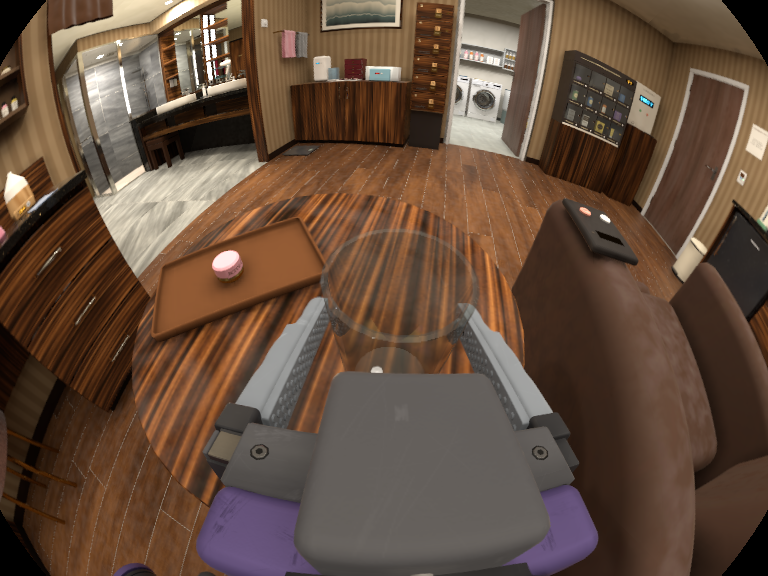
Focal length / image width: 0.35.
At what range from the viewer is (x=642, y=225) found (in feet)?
6.19

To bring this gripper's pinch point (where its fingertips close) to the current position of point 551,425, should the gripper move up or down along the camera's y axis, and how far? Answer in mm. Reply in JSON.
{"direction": "down", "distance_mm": 29}

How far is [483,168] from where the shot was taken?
2.22 m

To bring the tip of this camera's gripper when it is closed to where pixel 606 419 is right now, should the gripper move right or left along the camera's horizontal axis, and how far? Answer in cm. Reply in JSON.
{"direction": "right", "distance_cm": 24.9}

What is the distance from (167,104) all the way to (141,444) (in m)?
3.63

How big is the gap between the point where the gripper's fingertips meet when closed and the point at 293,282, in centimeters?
11.9

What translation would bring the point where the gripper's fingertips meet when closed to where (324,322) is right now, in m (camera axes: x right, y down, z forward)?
(-0.040, 0.004, -0.015)

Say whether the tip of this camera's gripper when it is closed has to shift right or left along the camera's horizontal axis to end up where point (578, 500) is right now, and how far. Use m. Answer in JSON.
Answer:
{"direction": "right", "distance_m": 0.037}

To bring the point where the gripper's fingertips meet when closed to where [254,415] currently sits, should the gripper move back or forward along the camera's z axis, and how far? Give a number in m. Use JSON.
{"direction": "back", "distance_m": 0.100}

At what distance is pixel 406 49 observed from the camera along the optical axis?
199.5cm

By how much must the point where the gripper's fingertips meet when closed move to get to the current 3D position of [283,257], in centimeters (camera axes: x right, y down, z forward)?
(-11.6, -4.9, 11.1)

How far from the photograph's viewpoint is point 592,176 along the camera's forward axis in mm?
2177

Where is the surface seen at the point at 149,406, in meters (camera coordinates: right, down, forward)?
(-0.203, 0.103, 0.152)

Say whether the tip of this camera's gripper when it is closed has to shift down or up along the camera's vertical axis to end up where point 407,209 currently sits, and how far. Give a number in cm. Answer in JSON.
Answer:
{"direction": "up", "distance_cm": 12.6}

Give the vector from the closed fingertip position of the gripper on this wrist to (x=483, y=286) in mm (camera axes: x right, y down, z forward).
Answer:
(98, -17, 96)

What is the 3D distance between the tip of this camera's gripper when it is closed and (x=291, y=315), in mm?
109

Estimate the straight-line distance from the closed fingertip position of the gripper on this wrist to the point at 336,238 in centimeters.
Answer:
17.3

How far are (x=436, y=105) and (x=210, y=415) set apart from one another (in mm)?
2771

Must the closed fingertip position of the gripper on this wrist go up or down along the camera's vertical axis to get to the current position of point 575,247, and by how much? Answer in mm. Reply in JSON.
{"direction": "up", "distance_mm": 83}

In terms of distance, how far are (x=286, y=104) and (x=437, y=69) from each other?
1.54 m
